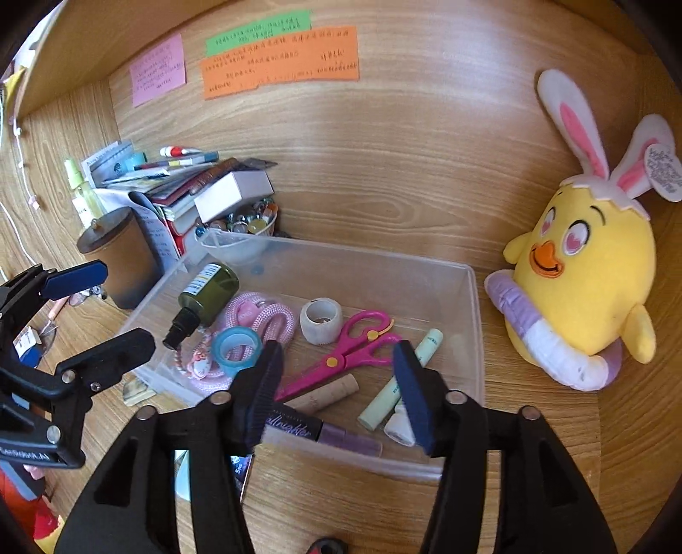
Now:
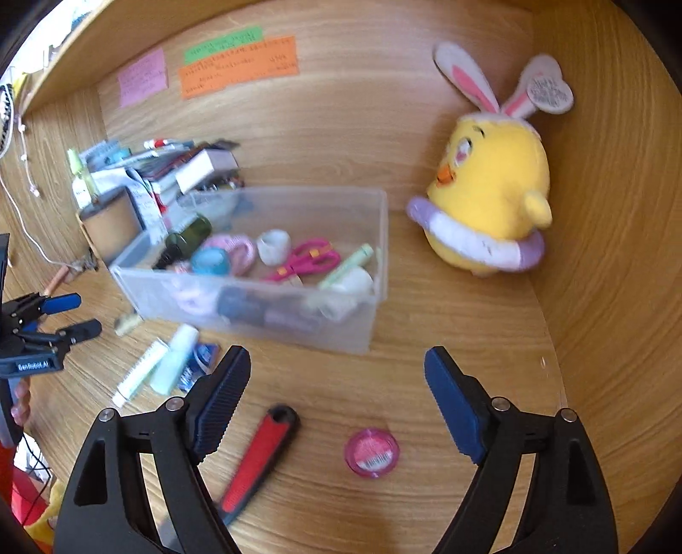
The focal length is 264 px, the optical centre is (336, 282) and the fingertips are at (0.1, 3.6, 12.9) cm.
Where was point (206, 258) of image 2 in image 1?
[232, 341]
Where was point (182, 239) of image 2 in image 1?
[199, 305]
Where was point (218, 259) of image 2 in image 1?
[248, 344]
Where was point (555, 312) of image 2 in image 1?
[612, 418]
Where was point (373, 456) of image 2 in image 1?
out of view
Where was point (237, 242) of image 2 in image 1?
[273, 312]
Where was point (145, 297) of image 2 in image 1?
[158, 370]
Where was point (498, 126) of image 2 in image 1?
[617, 210]
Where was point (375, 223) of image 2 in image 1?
[452, 305]
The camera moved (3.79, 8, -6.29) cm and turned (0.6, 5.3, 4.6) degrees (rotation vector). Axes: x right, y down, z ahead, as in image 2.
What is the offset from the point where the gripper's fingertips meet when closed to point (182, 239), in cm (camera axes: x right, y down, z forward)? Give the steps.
Match in image 1: (199, 305)
Lens distortion: too large to triangulate
Depth ≈ 25.7 cm
Right of the camera ≈ -17.2 cm
Down from the camera ≈ -4.8 cm
Offset = (right, down, depth) - fingertips = (-17.2, -4.8, 25.7) - (0.1, 3.6, 12.9) = (-17.3, -8.4, 12.8) cm
Would the fingertips close on that exact spot? no
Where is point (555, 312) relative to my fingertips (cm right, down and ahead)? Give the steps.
Match in image 1: (612, 418)
Lens distortion: too large to triangulate
Depth ≈ 20.1 cm
Right of the camera ≈ 22.6 cm
Down from the camera ≈ 3.0 cm
Offset = (right, down, depth) - fingertips = (22.6, 3.0, 20.1) - (0.1, 3.6, 12.9) = (22.5, -0.6, 7.2) cm
Would the fingertips close on that exact spot? no
